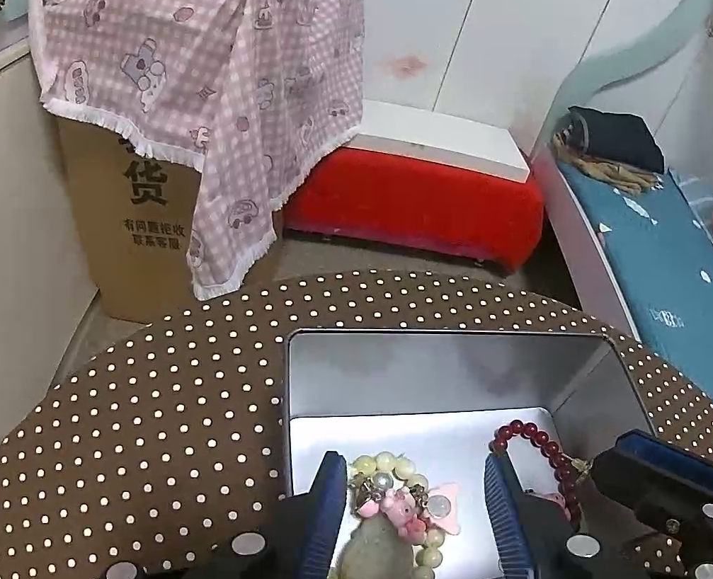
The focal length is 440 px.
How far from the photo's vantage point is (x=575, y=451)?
0.19 m

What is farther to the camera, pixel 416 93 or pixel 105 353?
pixel 416 93

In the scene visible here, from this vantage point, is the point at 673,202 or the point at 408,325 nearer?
the point at 408,325

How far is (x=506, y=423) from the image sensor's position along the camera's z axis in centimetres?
21.2

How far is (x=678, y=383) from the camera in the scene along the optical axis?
253mm

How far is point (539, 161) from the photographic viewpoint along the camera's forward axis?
1374 millimetres

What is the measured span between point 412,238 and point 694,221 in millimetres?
984

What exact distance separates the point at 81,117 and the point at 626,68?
59.62 inches

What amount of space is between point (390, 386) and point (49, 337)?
100.6 centimetres

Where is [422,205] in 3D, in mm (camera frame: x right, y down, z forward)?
(185, -245, 1247)

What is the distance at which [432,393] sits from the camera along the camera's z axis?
0.638 ft

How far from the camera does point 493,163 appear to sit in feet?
3.87

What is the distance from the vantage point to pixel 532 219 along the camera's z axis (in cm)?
123.9

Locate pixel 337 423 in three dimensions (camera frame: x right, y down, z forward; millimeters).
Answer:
(-10, 63, 201)

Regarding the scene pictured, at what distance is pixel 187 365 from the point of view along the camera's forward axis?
0.22 meters

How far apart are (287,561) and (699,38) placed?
1.75m

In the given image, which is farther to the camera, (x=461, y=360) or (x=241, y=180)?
(x=241, y=180)
